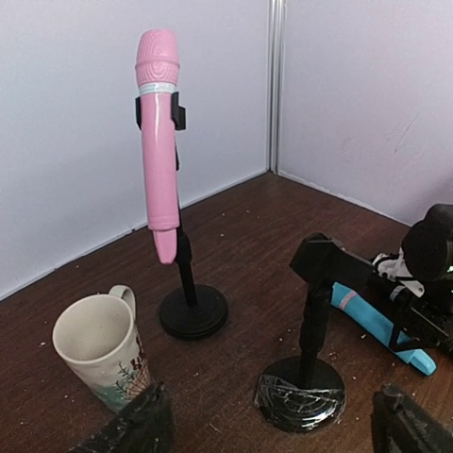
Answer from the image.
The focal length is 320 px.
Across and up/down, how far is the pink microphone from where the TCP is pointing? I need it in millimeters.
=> 107 left, 126 up
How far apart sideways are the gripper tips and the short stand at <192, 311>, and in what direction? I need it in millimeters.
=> 120 left
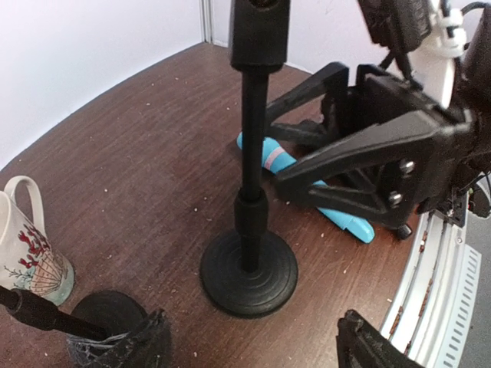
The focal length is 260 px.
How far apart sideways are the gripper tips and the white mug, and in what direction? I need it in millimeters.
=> 221 left
